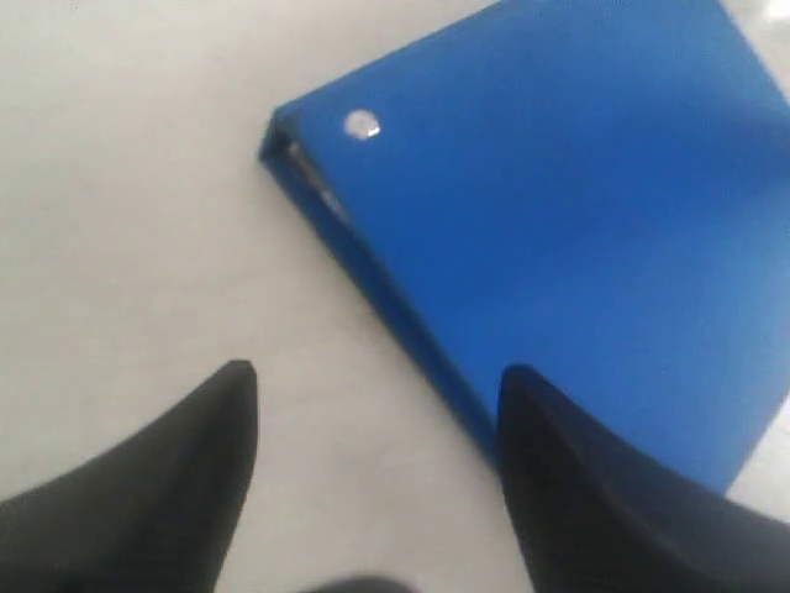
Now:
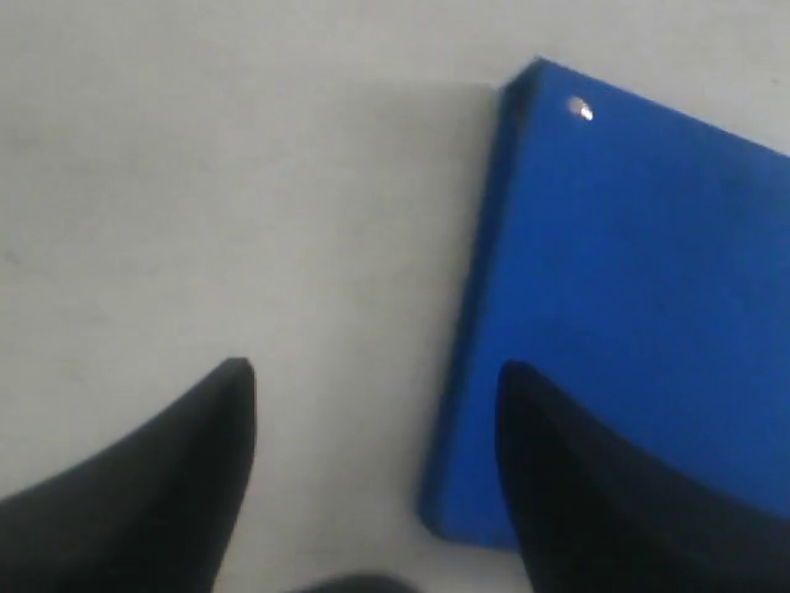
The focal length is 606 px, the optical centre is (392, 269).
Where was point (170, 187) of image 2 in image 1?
hidden
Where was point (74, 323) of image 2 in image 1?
out of view
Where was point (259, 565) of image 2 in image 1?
out of view
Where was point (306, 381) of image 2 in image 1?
out of view
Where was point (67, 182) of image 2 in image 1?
out of view
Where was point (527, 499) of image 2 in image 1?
on the gripper
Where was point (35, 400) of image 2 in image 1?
out of view
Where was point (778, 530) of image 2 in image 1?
on the gripper
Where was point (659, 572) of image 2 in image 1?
on the gripper
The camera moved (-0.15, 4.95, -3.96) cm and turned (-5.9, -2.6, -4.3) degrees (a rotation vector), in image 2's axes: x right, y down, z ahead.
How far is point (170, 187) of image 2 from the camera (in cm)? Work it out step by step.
In image 1: hidden, so can't triangulate
Estimated depth ≈ 17.1 cm
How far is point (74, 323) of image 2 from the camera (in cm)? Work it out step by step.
In image 1: out of view, so can't triangulate
Estimated depth ≈ 15.4 cm
